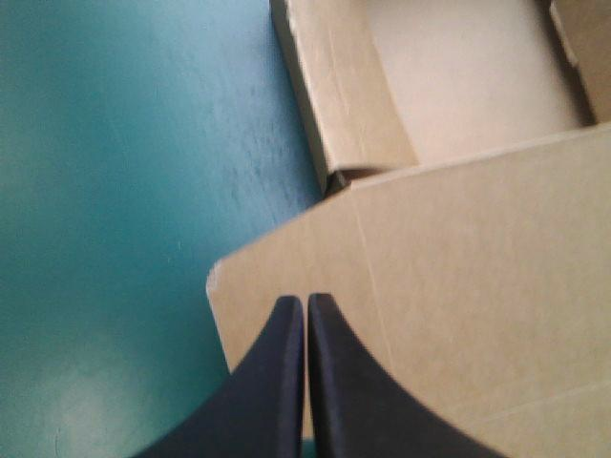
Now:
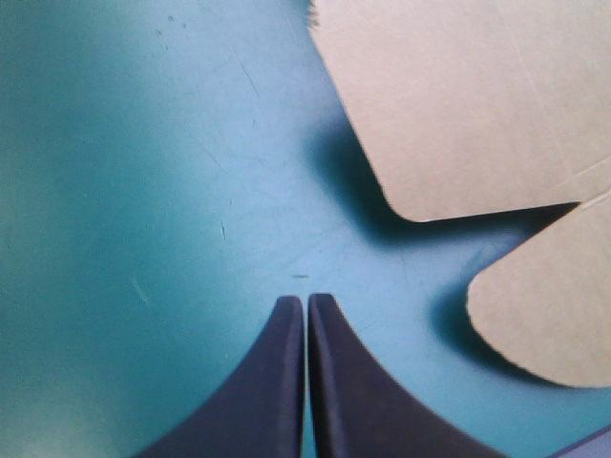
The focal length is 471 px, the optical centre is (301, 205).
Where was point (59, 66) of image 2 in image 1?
[87, 302]
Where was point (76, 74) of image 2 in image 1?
[102, 310]
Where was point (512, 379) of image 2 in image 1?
out of view
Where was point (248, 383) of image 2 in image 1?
on the gripper
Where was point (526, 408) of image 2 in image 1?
out of view
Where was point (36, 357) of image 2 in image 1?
out of view
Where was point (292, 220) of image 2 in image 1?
hidden
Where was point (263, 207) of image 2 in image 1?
hidden
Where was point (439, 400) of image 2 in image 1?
out of view
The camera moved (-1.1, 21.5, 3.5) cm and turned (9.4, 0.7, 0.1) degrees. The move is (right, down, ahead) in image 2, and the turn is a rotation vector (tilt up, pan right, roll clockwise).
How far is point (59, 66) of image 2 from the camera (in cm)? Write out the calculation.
Match in image 1: (87, 302)
Lens distortion: small
Without the rotation = (87, 302) rotated by (-9.4, -0.7, -0.1) degrees = (69, 387)
Shift in y = 387 - 66 = 321 px
Pixels from centre = 387 - 205 = 182 px
Depth = (focal length * move down - pixels from centre * move ahead) / shift = (471 * 21.5 - 182 * 3.5) / 321 = (10126.5 - 637) / 321 = 9489.5 / 321 = 29.6 cm
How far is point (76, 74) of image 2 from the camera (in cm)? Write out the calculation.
Match in image 1: (102, 310)
Lens distortion: small
Without the rotation = (102, 310) rotated by (-9.4, -0.7, -0.1) degrees = (85, 396)
Shift in y = 396 - 74 = 322 px
Pixels from centre = 396 - 205 = 191 px
Depth = (focal length * move down - pixels from centre * move ahead) / shift = (471 * 21.5 - 191 * 3.5) / 322 = (10126.5 - 668.5) / 322 = 9458 / 322 = 29.4 cm
